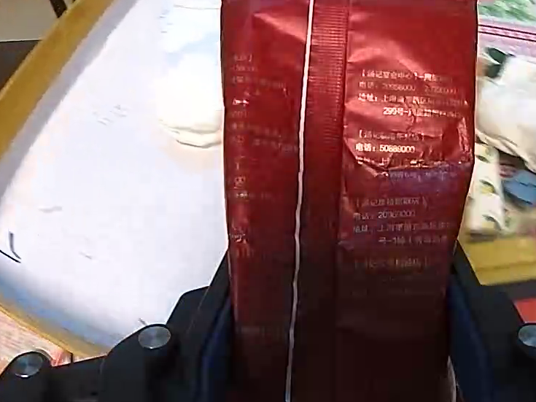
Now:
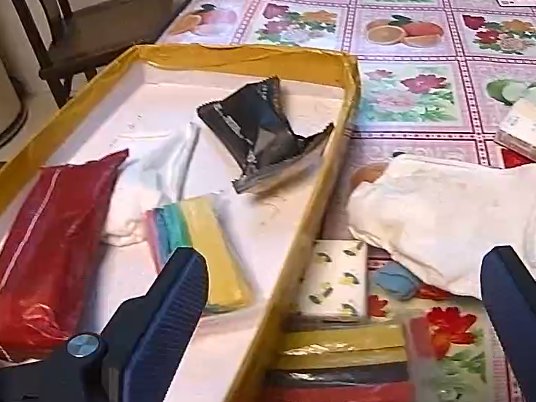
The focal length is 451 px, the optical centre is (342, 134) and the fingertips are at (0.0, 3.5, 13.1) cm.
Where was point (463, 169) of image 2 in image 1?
out of view
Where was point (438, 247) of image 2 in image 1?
out of view
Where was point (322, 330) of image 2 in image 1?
[470, 243]
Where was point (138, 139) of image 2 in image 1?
[199, 11]
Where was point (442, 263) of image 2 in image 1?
out of view
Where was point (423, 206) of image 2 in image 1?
out of view
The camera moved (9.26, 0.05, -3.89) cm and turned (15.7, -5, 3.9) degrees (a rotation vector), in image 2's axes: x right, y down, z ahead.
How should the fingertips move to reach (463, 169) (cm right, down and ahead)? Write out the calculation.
Match in image 1: out of view, so can't triangulate
Estimated depth ≈ 27.7 cm
Right of the camera ≈ 7.6 cm
Down from the camera ≈ 2.2 cm
From the fingertips = (right, down, depth) - fingertips = (7.6, 2.2, 27.7) - (0.0, 3.5, 13.1) = (7.6, -1.3, 14.6) cm
Between the fingers? no
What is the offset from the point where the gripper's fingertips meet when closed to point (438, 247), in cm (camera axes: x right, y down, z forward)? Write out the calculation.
Match in image 1: out of view, so can't triangulate
Estimated depth ≈ 22.7 cm
Right of the camera ≈ 5.0 cm
Down from the camera ≈ 5.9 cm
From the fingertips = (right, down, depth) - fingertips = (5.0, 5.9, 22.7) - (0.0, 3.5, 13.1) = (5.0, 2.4, 9.6) cm
Between the fingers? no
